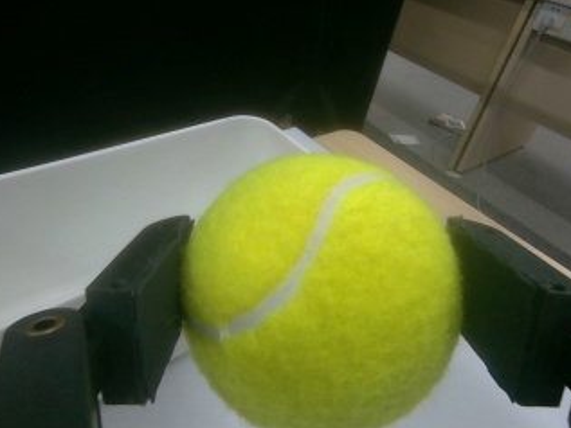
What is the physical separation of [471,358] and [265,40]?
1.220 m

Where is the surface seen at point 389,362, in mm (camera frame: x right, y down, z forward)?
(16, 23, 62)

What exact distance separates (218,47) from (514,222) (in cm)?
125.2

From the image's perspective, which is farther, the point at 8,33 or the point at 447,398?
the point at 8,33

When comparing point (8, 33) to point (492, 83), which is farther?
point (492, 83)

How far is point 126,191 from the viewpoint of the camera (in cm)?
24.5

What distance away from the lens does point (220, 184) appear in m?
0.293

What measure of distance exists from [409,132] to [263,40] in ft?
3.178

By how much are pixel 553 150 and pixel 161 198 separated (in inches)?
88.54

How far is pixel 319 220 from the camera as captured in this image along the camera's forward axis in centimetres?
6.5

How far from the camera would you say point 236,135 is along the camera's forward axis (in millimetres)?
277

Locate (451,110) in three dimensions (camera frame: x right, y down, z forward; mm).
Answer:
(917, -575, 2169)

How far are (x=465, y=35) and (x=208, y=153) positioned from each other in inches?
62.51

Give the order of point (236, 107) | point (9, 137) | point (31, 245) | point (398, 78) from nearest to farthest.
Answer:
point (31, 245)
point (9, 137)
point (236, 107)
point (398, 78)

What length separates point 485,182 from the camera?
66.30 inches

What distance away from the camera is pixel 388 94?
2.248m

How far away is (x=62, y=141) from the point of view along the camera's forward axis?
110.9 centimetres

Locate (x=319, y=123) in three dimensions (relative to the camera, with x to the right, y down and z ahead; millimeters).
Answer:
(131, -350, 1507)

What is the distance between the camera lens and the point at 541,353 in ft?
0.213

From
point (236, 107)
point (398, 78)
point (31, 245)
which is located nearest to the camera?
point (31, 245)

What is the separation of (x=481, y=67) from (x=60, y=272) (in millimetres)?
1651

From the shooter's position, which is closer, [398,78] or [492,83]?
[492,83]

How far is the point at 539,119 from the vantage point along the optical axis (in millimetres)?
1422
